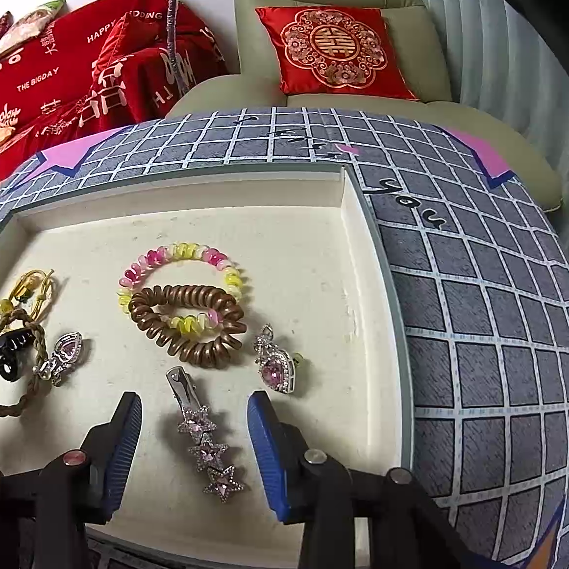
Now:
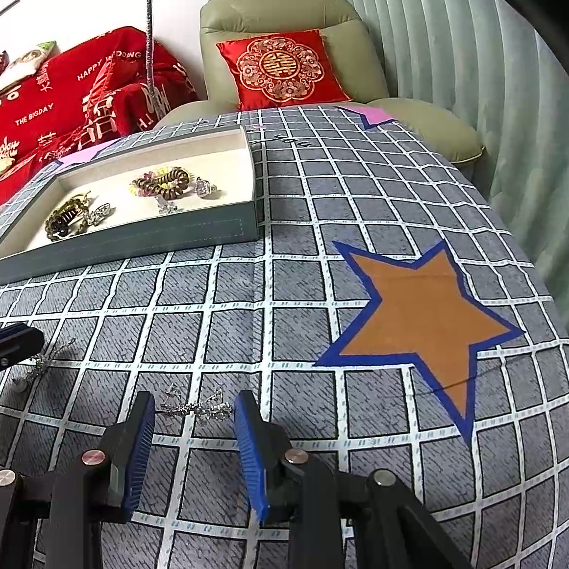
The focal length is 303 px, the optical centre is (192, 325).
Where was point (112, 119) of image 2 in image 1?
[122, 91]
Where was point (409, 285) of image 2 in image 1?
out of view
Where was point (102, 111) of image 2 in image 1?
[108, 81]
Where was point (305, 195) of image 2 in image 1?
[453, 406]
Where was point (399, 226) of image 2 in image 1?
[538, 484]
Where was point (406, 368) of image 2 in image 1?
out of view
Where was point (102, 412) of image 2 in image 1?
out of view
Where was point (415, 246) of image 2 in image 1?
[536, 526]
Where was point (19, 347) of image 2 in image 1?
moved
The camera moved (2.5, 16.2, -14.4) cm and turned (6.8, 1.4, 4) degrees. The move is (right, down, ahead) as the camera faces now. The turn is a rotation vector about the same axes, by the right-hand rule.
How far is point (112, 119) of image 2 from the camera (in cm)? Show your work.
In image 1: (122, 91)
Lens distortion: too large to triangulate
Estimated depth ≈ 81.7 cm
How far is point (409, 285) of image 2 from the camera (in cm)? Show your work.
In image 1: out of view, so can't triangulate
Estimated depth ≈ 16.1 cm
